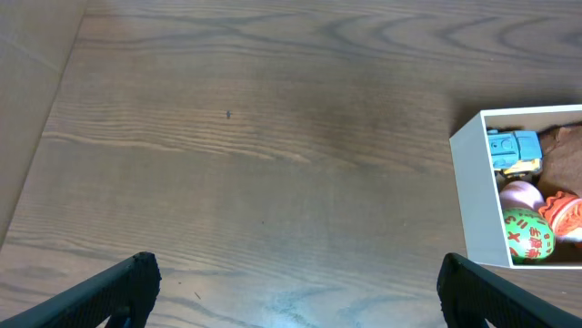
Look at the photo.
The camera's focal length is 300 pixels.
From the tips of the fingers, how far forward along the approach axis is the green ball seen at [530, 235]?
Approx. 18.7 cm.
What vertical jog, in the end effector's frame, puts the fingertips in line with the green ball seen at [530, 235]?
You'd move 14.2 cm down.
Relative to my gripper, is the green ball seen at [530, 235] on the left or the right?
I'm going with right.
